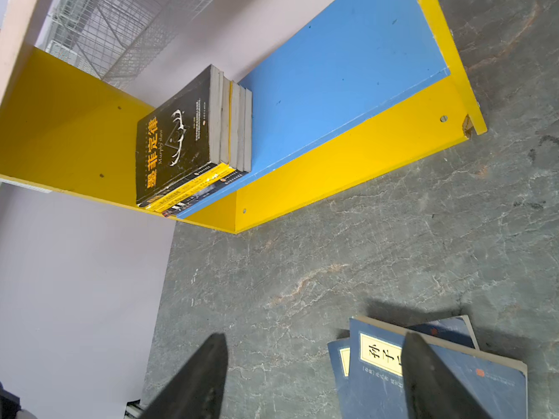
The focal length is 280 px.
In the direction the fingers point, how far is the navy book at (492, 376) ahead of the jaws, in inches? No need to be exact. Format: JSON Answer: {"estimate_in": 4}
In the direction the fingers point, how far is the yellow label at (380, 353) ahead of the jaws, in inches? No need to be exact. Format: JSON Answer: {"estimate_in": 6}
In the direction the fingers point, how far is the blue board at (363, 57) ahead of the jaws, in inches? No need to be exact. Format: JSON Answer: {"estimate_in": 12}
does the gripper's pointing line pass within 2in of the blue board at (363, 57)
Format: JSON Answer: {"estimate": false}
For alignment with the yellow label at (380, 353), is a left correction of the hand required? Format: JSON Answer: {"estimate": false}
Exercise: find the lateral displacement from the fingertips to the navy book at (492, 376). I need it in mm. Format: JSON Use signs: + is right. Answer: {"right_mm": 171}
